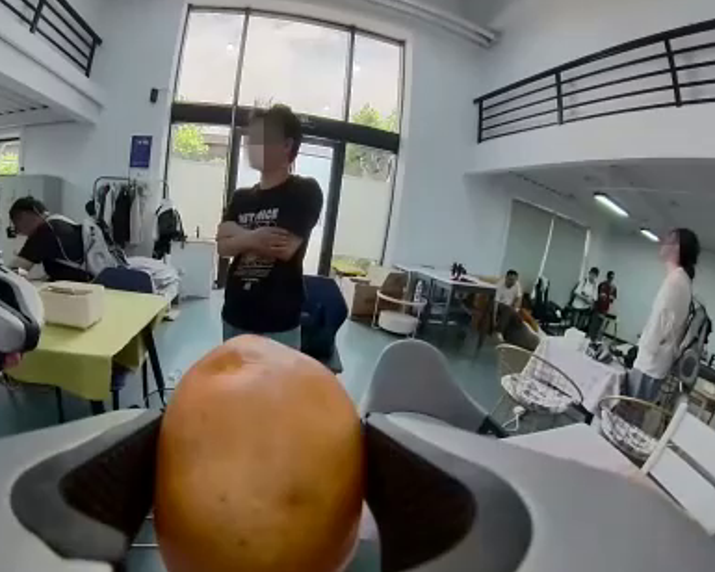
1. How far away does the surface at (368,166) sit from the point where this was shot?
4.36 metres
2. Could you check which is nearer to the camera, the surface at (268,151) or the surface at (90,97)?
the surface at (268,151)
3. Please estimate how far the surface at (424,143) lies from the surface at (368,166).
0.95 metres
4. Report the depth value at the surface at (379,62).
4.01 metres
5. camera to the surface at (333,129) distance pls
3.91 metres
